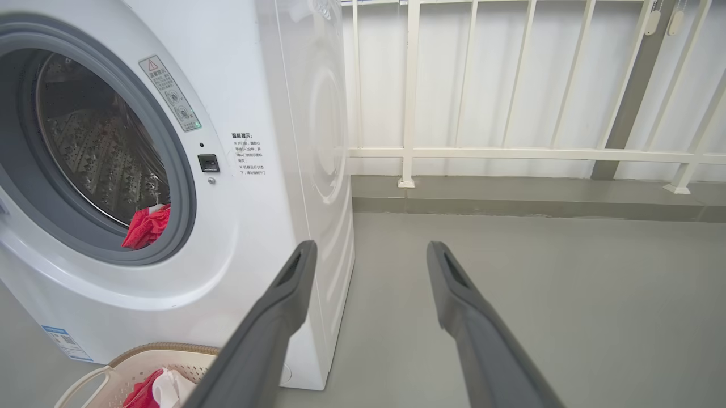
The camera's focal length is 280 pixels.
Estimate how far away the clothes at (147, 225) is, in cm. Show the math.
Real size ≈ 8.2 cm
Endpoints: (138, 248), (156, 205)
Size in the image = √((156 − 138)² + (248 − 205)²) = 47 px
Depth = focal length × real size / size in the image = 280 × 8.2 / 47 = 48.9 cm
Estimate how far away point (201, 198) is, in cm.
37.7
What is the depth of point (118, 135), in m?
0.692
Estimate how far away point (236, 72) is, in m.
0.275
